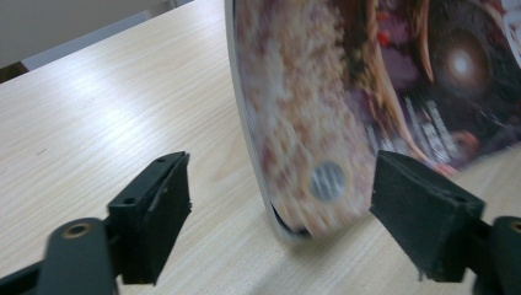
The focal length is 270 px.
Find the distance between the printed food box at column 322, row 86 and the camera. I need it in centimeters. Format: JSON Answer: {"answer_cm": 15.3}
